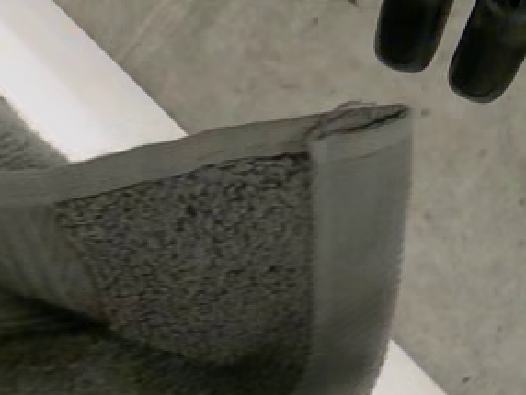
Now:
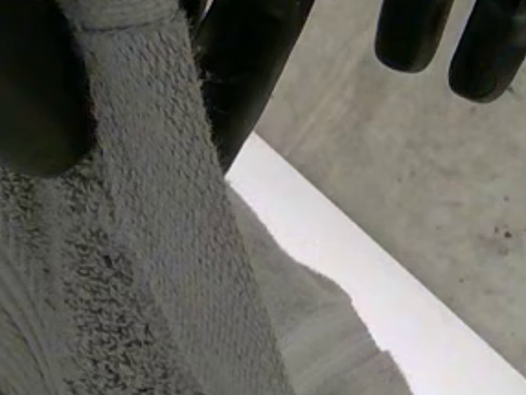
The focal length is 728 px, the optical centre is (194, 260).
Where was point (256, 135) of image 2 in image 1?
[87, 37]
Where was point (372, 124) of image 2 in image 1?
[212, 30]
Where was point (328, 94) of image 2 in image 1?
out of view
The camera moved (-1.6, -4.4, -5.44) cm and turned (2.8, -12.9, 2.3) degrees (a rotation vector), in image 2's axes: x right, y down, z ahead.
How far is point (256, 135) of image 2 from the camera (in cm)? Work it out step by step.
Same point in image 1: (87, 37)
Lens distortion: small
Without the rotation = (87, 37) rotated by (-2.8, 12.9, -2.3) degrees = (244, 78)
Disparity in y = 78 − 135 = -57 px
Pixels from centre = 78 − 260 = -182 px
Depth = (focal length × move down − pixels from centre × move ahead) / disparity = (728 × (-4.4) − (-182) × (-5.44)) / (-57) = (-3203.2 − 990.08) / (-57) = -4193.28 / (-57) = 73.6 cm
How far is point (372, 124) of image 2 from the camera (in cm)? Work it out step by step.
Same point in image 1: (212, 30)
Lens distortion: small
Without the rotation = (212, 30) rotated by (-2.8, 12.9, -2.3) degrees = (369, 59)
Disparity in y = 59 − 124 = -65 px
Pixels from centre = 59 − 260 = -201 px
Depth = (focal length × move down − pixels from centre × move ahead) / disparity = (728 × (-4.4) − (-201) × (-5.44)) / (-65) = (-3203.2 − 1093.44) / (-65) = -4296.64 / (-65) = 66.1 cm
